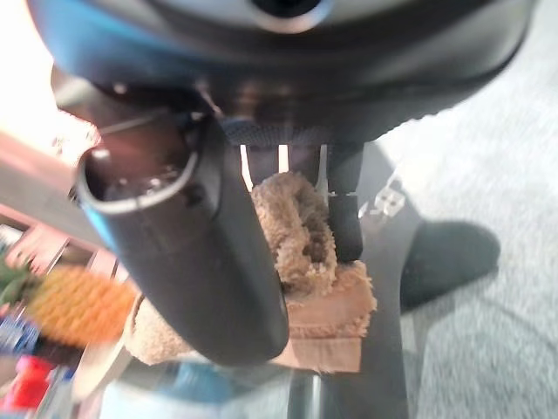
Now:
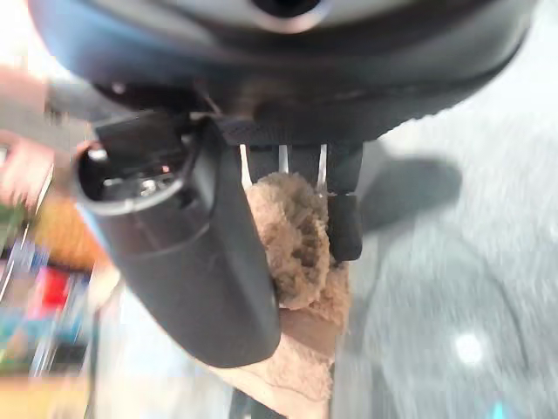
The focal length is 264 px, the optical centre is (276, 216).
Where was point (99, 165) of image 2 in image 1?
on the gripper
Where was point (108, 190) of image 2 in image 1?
on the gripper
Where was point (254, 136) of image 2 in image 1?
on the gripper
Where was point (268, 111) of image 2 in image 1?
on the gripper
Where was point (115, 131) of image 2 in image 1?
on the gripper
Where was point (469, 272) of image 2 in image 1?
[533, 360]
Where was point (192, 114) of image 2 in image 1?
on the gripper
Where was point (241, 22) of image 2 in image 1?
on the gripper
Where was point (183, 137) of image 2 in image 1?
on the gripper
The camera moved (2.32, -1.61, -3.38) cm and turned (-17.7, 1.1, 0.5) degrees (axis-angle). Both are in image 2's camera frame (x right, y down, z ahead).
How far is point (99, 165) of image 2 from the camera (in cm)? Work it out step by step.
In image 1: it moves with the camera, so can't triangulate
Depth by eye ≈ 5.4 cm
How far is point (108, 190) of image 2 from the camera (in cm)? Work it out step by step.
In image 1: it moves with the camera, so can't triangulate
Depth by eye ≈ 5.4 cm
